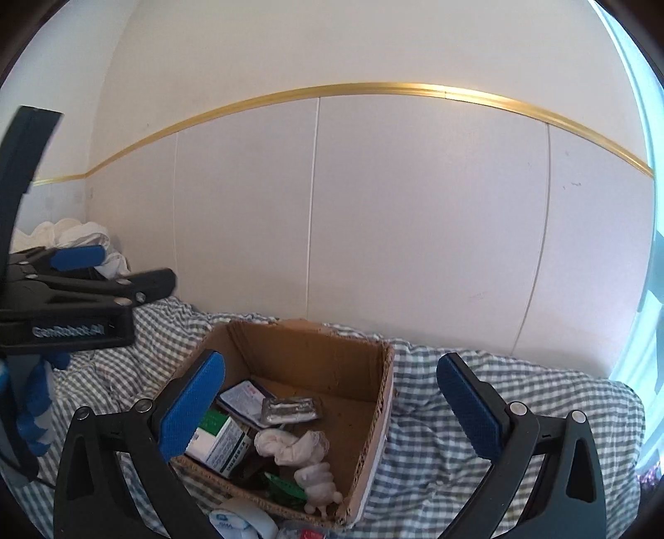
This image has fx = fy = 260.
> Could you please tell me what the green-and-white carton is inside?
The green-and-white carton is inside an open cardboard box.
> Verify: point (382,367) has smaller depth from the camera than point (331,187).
Yep.
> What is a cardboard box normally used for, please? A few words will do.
Storing or carrying items.
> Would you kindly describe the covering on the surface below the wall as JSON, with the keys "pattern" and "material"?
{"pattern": "checked", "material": "fabric"}
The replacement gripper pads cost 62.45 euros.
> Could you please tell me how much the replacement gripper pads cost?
The replacement gripper pads cost 62.45 euros.
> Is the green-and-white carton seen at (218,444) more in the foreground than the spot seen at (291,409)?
Yep.
